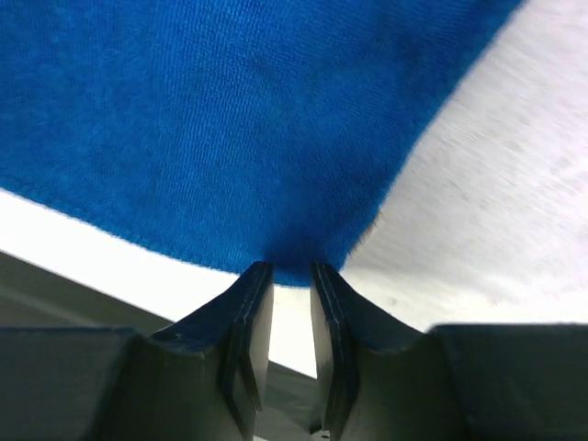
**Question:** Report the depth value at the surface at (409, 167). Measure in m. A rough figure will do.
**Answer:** 0.12 metres

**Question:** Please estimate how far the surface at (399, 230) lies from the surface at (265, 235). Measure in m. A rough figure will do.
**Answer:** 0.05 metres

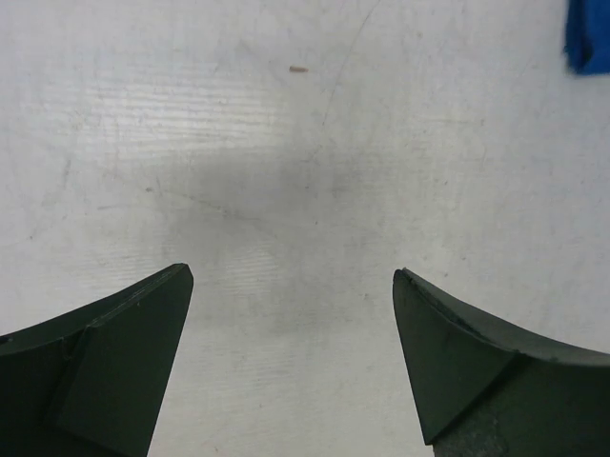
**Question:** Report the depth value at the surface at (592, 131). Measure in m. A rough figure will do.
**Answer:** 0.31 metres

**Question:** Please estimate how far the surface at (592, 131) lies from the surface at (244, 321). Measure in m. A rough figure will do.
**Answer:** 0.32 metres

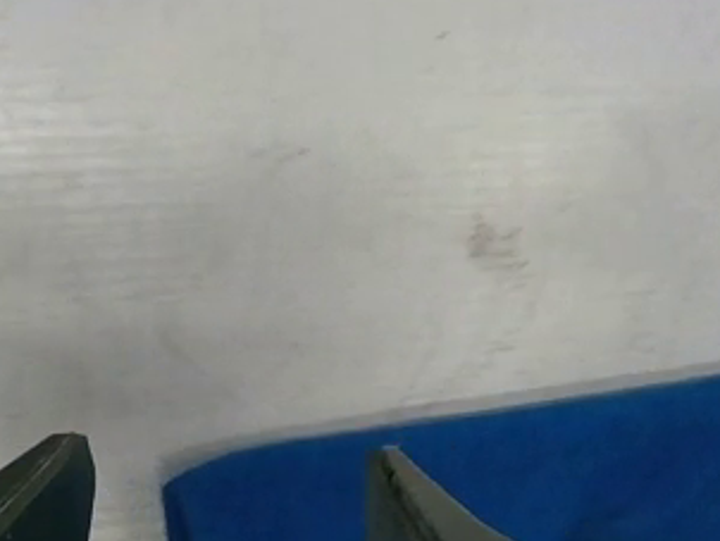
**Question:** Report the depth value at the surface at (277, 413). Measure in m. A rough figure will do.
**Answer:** 0.24 metres

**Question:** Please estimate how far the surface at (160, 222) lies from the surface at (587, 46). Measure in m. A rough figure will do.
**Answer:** 0.13 metres

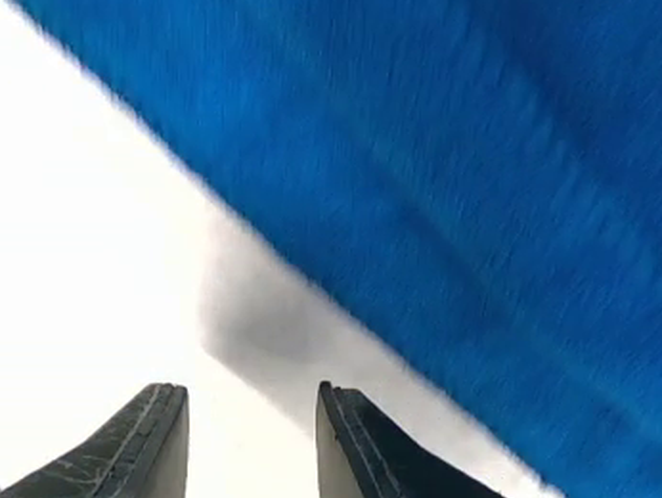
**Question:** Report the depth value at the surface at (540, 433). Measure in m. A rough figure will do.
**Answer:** 0.16 metres

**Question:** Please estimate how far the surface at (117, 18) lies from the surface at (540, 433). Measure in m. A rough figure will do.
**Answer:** 0.12 metres

